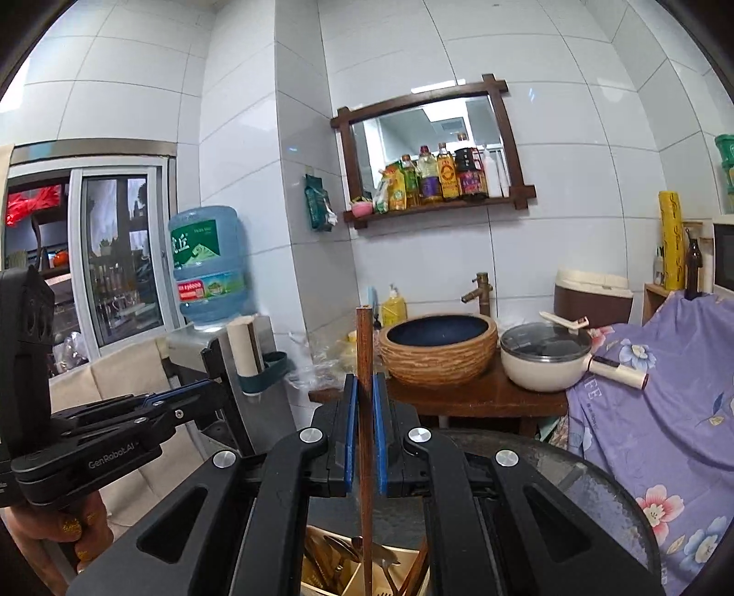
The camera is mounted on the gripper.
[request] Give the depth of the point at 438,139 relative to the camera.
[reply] 95.1 cm
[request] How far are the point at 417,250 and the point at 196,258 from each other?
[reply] 81.0 cm
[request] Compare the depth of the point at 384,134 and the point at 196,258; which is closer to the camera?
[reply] The point at 196,258
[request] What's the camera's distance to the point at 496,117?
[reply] 79.7 cm
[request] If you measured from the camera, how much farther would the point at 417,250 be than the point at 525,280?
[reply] 15.1 cm
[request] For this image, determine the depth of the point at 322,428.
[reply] 8.6 cm
